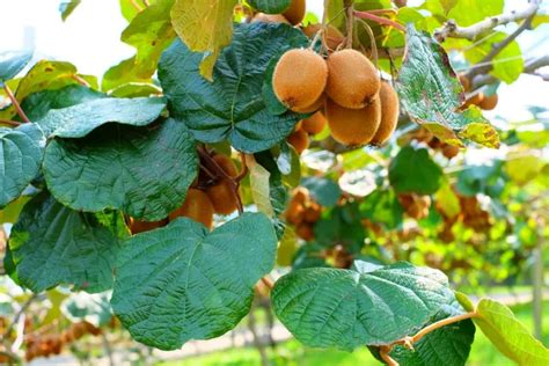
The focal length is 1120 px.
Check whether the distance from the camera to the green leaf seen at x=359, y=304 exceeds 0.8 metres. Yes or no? Yes.
